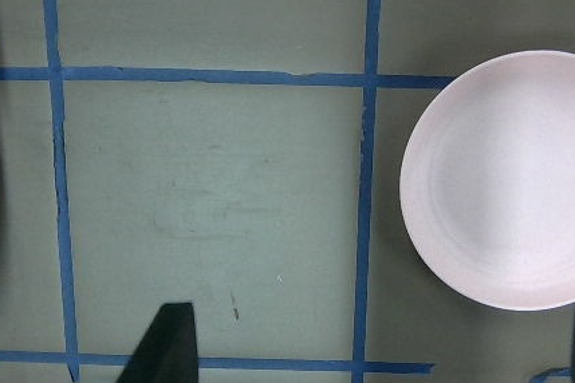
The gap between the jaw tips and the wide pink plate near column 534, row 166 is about 356 mm.
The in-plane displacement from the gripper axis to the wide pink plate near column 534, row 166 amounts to 132 mm to the right and 30 mm down.
